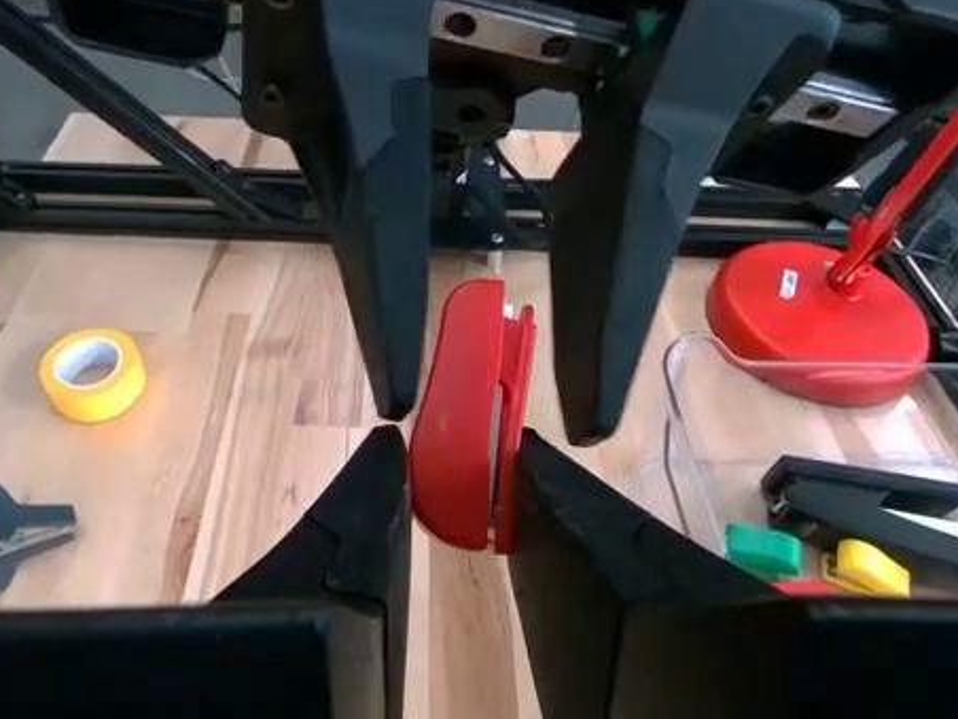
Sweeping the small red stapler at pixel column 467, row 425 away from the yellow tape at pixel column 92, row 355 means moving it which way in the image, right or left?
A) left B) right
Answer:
B) right
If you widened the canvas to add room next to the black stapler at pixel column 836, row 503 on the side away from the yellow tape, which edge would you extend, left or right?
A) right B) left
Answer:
A) right
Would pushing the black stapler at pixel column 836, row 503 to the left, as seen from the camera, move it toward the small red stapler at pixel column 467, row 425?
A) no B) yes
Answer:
B) yes
